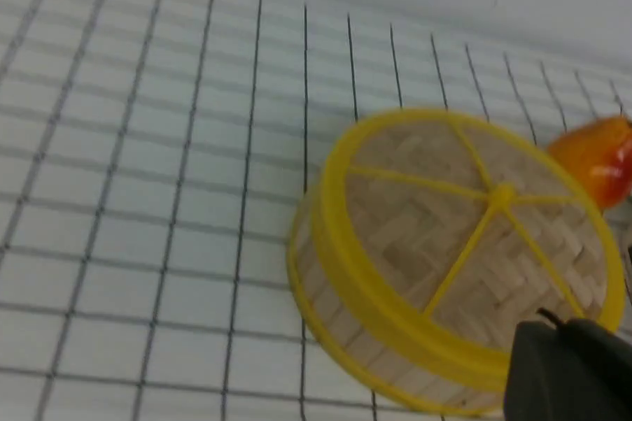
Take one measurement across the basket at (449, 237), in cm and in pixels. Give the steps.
Actual size ≈ 21.7 cm
Opposite edges: (318, 340), (565, 173)
Size in pixels = √((565 - 318)² + (340 - 173)²) = 298 px
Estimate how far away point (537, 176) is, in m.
0.45
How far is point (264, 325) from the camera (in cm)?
41.9
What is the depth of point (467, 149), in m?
0.45
